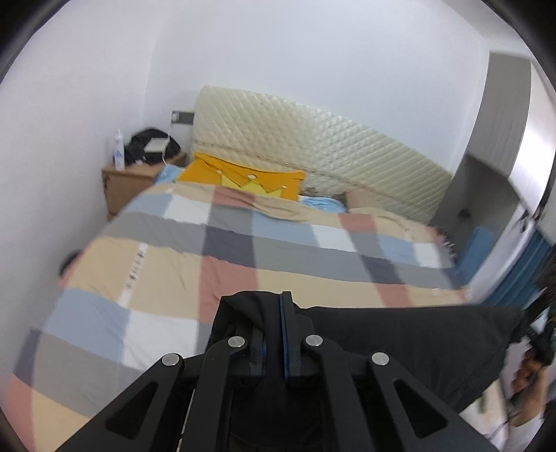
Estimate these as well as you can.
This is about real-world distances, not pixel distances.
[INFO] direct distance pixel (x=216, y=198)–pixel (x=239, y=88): 72.1cm.
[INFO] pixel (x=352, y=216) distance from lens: 106.4cm.
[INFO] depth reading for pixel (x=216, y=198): 88.3cm.
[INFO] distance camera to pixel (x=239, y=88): 99.9cm.
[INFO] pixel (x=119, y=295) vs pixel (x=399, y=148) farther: Pixel (x=399, y=148).
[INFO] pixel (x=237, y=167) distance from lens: 107.5cm.
